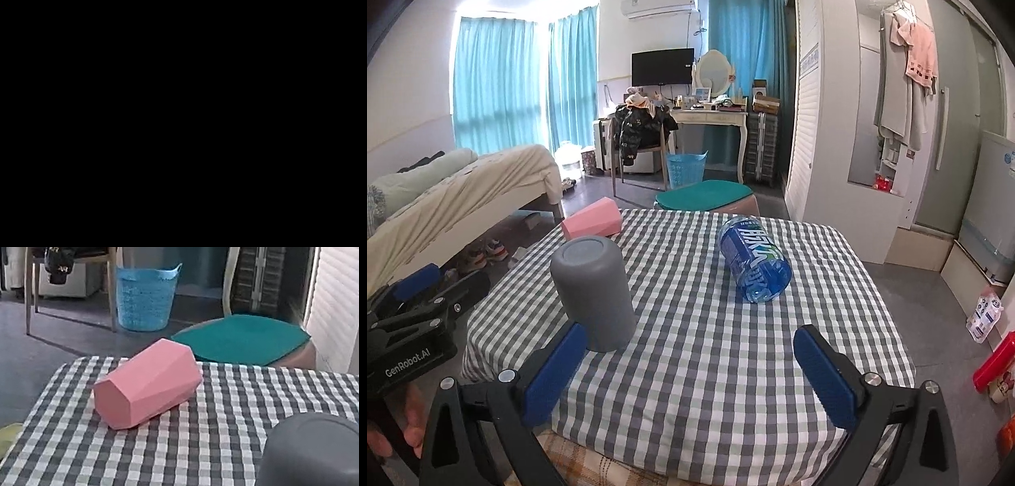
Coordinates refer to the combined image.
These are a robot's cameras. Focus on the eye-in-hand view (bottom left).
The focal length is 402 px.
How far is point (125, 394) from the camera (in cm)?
34.7
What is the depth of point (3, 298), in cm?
259.0
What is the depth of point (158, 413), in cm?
40.3
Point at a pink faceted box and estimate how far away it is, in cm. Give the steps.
Position in the image: (148, 394)
Edges: (97, 412), (195, 358)
Apparent size = √((195 − 97)² + (412 − 358)²) = 112 px
Physical size ≈ 10.9 cm
Depth = focal length × physical size / apparent size = 402 × 10.9 / 112 = 39.1 cm
